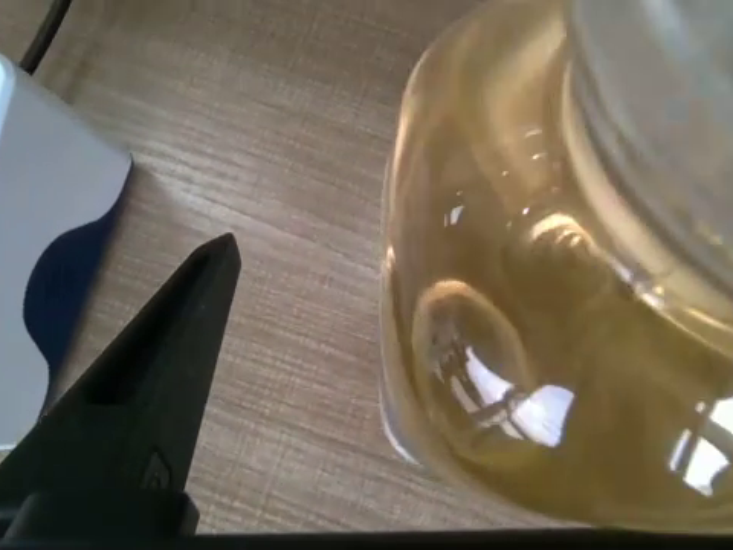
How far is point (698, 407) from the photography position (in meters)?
0.173

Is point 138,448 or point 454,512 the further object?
point 454,512

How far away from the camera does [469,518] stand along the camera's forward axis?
170mm

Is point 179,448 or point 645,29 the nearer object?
point 179,448

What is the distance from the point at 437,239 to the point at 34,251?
0.128 metres

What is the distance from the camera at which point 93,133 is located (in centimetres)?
16.6

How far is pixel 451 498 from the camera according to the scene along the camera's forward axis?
0.565 feet

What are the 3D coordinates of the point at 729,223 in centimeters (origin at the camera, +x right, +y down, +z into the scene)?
(14.8, -2.1, 19.4)

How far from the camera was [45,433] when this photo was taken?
0.073 metres

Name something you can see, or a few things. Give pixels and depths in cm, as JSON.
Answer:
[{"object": "bottle", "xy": [625, 306], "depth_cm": 18.0}]

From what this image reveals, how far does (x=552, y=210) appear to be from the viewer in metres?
0.188

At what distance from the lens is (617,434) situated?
0.171m

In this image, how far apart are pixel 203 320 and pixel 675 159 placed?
196mm

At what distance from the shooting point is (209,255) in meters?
0.109

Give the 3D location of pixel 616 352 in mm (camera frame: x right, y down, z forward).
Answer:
(91, 28, 176)

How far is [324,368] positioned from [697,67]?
0.202m

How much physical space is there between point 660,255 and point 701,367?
4.4cm
